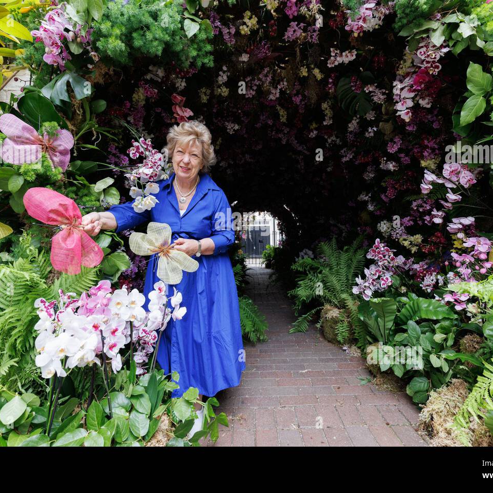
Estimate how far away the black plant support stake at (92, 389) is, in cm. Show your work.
Opposite edges: (95, 364), (89, 407)
Real size ≈ 17.7 cm
Size in pixels = √((95 − 89)² + (407 − 364)²) = 43 px
Focal length ≈ 290 px
Distance = focal length × real size / size in pixels = 290 × 17.7 / 43 = 119.4 cm
